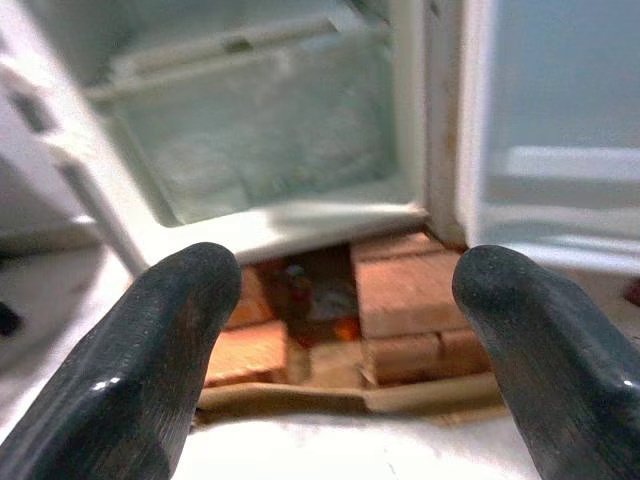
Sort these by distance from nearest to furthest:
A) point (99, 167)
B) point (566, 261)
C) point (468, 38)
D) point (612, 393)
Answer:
point (612, 393)
point (468, 38)
point (566, 261)
point (99, 167)

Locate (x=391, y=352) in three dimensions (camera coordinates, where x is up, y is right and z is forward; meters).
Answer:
(-0.156, 0.094, 0.569)

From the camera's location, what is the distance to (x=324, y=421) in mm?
633

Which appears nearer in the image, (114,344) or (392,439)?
(114,344)

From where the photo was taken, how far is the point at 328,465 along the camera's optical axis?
58.6 cm

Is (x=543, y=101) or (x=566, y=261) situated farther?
(x=566, y=261)

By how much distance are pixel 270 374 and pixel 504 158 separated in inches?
18.53

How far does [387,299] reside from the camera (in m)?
0.536

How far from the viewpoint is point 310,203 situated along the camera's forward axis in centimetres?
62.4

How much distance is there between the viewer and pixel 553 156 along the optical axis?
35.4cm

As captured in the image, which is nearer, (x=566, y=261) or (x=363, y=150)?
(x=566, y=261)

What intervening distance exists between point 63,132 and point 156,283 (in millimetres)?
464

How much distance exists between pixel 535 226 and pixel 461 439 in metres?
0.351

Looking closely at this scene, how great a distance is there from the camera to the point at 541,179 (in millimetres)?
370

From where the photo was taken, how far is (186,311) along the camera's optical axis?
2.84 inches

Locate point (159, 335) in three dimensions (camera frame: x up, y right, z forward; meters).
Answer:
(-0.015, -0.025, 0.063)

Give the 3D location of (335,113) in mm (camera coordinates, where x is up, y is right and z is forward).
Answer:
(175, 16, 562)

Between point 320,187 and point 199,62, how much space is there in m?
0.246

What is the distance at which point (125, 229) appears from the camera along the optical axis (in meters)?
0.533

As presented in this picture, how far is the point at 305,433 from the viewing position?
2.052 ft

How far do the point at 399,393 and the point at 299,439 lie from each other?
0.170 meters

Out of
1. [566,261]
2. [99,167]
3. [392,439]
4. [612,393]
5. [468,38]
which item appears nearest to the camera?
[612,393]

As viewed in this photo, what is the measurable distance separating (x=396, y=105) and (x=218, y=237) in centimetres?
31.7
